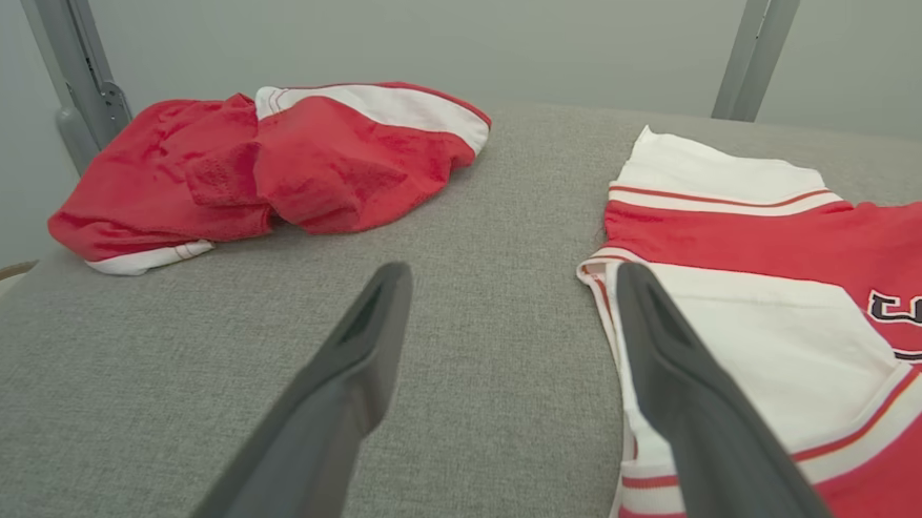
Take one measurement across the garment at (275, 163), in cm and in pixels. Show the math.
True size ≈ 27.7 cm
Opposite edges: (63, 205), (489, 121)
Size in pixels = √((489 - 63)² + (205 - 121)²) = 434 px
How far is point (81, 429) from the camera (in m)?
0.20
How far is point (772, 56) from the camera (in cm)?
76.3
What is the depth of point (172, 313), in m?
0.25
